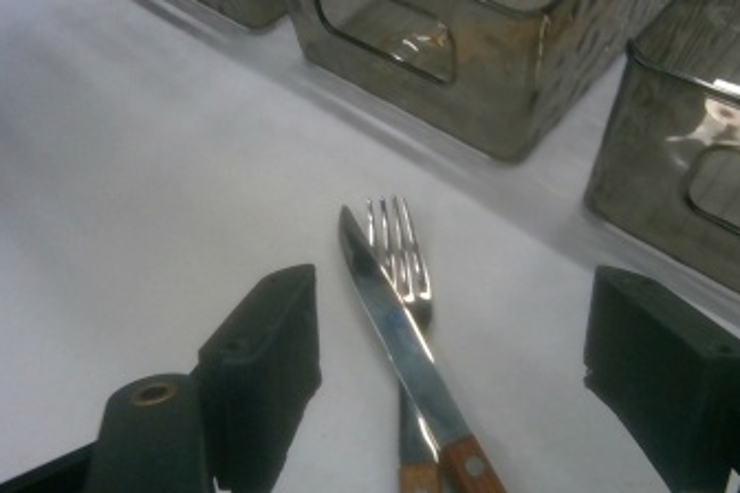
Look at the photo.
Could you tell me the width of the fork tines at (397,238)?

1.7 centimeters

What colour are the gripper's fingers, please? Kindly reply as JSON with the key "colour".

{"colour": "black"}

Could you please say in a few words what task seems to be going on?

Picking up or sorting cutlery

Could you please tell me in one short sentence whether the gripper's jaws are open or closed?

The gripper's jaws are open.

